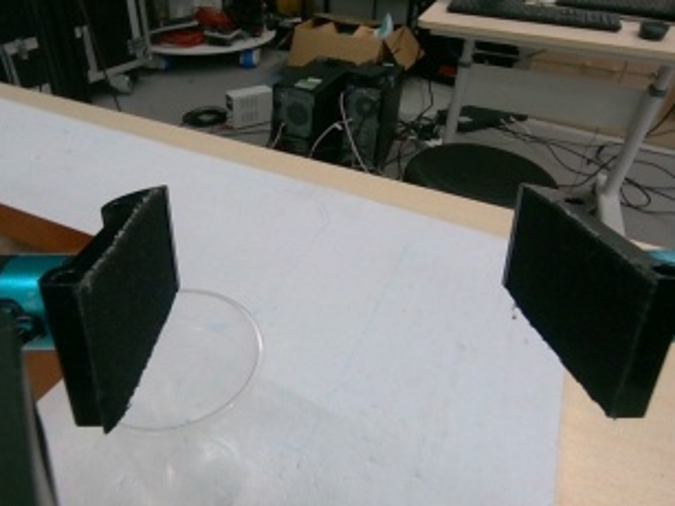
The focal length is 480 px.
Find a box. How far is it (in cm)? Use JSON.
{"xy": [337, 38], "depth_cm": 260.8}
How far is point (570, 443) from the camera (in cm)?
26.0
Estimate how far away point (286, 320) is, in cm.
32.5
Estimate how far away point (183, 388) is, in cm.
22.5
